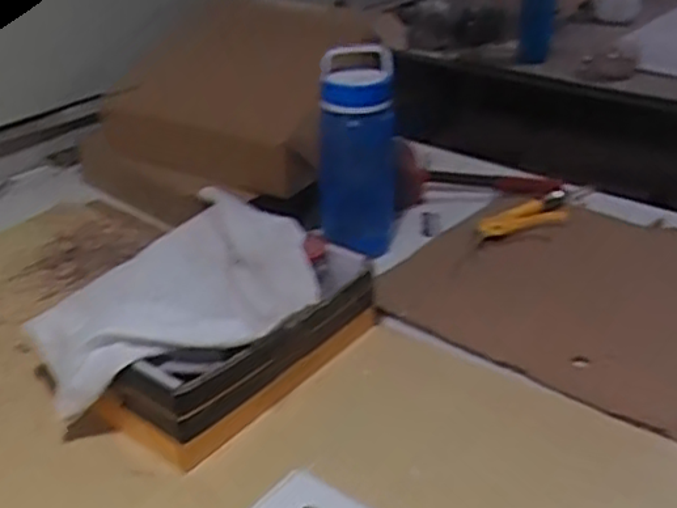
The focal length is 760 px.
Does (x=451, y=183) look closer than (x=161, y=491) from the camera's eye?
No

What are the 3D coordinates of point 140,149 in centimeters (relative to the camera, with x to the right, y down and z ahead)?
(-30.2, -15.9, 116.2)

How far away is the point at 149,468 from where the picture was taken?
28.92 inches

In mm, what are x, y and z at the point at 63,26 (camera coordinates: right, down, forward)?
(-424, -350, 1169)

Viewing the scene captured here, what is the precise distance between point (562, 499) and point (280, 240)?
40.6 centimetres

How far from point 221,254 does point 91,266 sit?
0.259 metres

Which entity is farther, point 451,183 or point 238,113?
point 451,183

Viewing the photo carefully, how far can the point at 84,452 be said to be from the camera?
0.752 metres

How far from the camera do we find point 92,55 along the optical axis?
1.197m

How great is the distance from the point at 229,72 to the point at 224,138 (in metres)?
0.094

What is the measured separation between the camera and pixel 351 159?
1.042m

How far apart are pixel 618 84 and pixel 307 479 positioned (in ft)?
4.935

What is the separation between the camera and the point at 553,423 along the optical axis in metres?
0.764

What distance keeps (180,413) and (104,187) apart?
0.680 metres

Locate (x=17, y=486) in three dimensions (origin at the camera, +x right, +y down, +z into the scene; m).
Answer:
(-0.303, 0.219, 0.715)

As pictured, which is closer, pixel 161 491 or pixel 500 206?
pixel 161 491

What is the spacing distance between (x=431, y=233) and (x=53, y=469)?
2.239 feet

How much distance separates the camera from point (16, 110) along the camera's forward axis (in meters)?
1.217

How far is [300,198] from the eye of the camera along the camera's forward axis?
1.107 m

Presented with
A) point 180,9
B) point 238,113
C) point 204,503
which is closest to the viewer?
point 204,503

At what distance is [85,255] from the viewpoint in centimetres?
107.7

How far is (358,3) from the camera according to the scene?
1709 millimetres

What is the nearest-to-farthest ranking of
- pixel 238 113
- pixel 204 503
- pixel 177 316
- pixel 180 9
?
1. pixel 204 503
2. pixel 177 316
3. pixel 238 113
4. pixel 180 9
